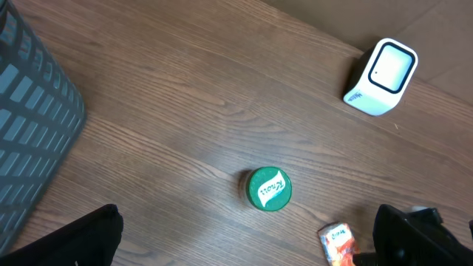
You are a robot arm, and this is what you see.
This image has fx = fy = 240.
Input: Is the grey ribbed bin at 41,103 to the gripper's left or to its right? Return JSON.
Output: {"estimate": "left"}
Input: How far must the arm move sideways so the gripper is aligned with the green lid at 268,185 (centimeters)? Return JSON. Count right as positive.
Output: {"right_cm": 4.6}
